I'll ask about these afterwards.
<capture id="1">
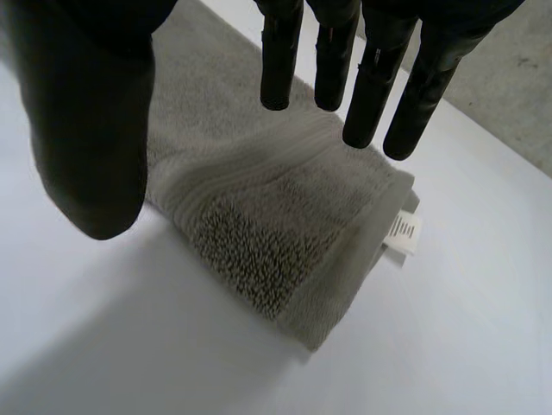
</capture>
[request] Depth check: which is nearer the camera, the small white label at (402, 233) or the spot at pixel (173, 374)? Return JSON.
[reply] {"value": "spot at pixel (173, 374)"}
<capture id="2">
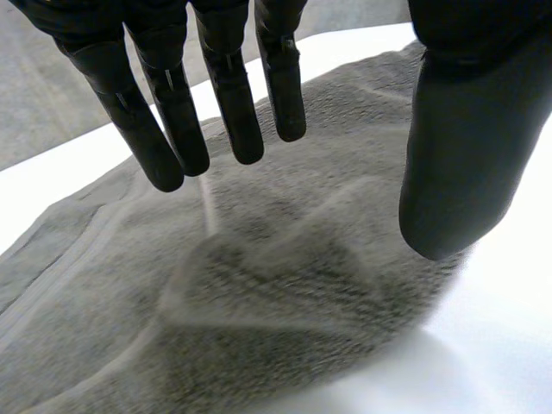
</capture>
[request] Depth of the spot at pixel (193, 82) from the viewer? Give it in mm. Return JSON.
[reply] {"value_mm": 722}
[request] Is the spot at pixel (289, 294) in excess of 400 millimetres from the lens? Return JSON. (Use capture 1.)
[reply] {"value": false}
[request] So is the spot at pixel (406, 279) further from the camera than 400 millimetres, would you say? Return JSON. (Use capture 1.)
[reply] {"value": false}
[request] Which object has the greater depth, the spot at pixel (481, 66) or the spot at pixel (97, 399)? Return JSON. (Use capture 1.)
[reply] {"value": "spot at pixel (481, 66)"}
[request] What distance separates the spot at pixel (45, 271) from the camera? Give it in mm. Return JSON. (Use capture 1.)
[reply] {"value_mm": 129}
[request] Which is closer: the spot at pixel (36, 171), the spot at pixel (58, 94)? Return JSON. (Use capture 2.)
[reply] {"value": "spot at pixel (36, 171)"}
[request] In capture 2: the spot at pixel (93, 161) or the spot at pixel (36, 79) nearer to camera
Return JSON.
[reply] {"value": "spot at pixel (93, 161)"}
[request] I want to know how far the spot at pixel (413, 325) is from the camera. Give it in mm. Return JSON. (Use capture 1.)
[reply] {"value_mm": 197}
